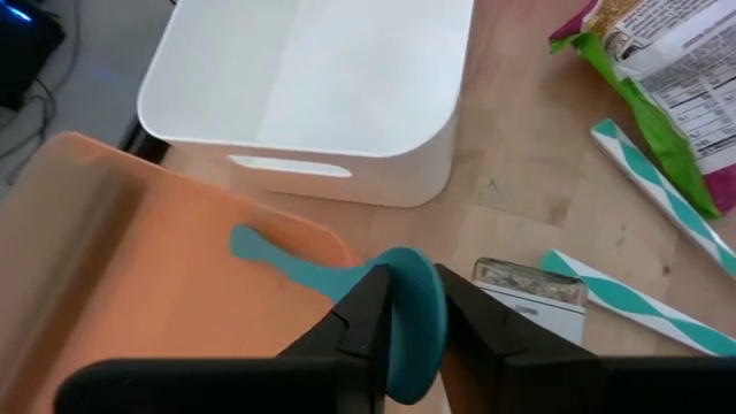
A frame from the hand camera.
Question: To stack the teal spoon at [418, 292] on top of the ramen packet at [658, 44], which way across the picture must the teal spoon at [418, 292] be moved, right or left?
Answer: right

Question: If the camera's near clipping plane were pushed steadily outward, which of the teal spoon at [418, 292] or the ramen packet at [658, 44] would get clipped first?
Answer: the teal spoon

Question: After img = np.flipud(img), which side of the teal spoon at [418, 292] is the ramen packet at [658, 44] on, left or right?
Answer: right

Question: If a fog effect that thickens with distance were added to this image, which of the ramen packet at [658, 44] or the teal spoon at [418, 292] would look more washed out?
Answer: the ramen packet

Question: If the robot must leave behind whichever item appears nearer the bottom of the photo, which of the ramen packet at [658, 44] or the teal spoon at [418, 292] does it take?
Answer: the ramen packet

